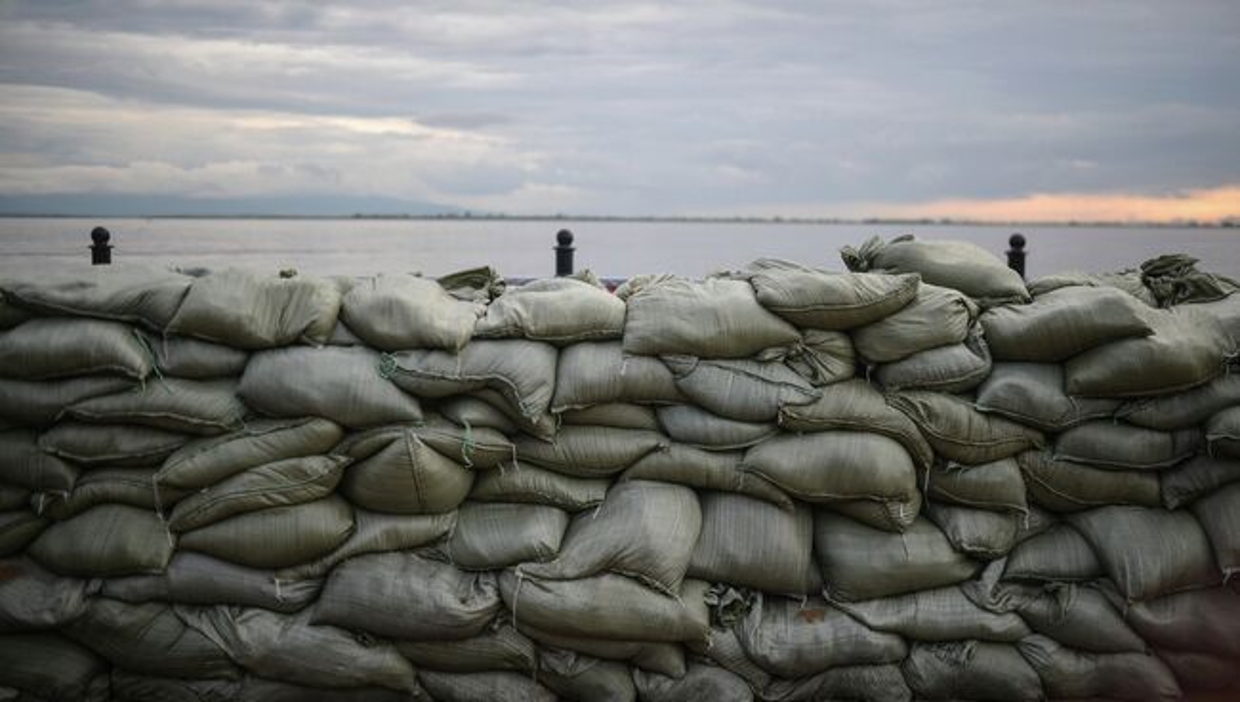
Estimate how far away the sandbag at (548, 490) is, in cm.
309.2
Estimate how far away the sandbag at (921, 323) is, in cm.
317.2
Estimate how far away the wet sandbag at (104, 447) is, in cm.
301.4
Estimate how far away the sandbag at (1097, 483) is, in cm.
315.6
